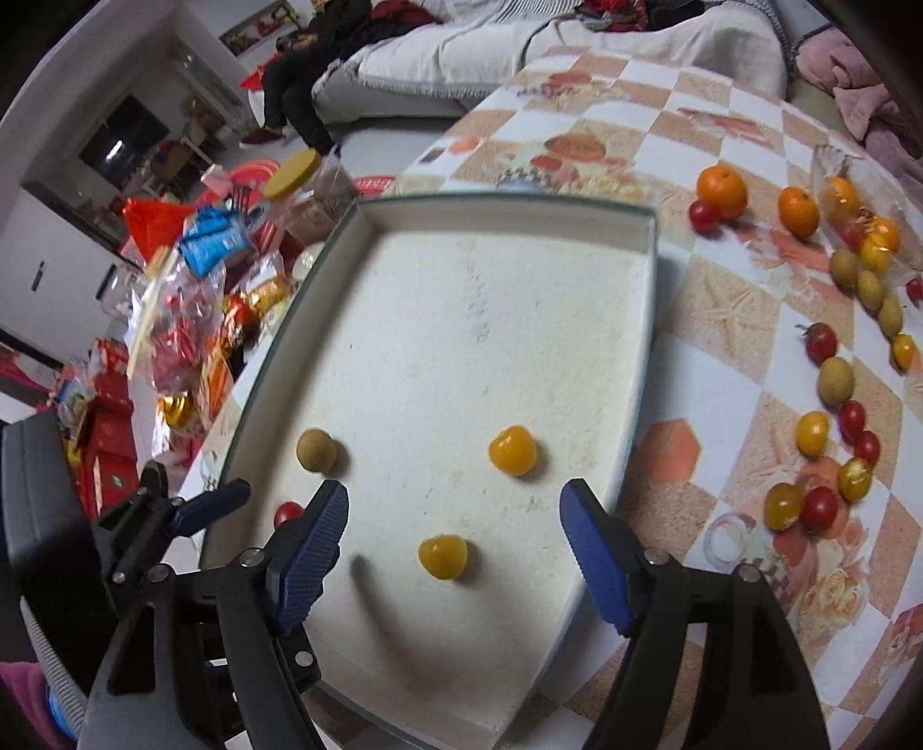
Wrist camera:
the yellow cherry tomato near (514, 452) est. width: 2.0 cm
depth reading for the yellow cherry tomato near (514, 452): 14.9 cm
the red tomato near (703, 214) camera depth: 15.6 cm
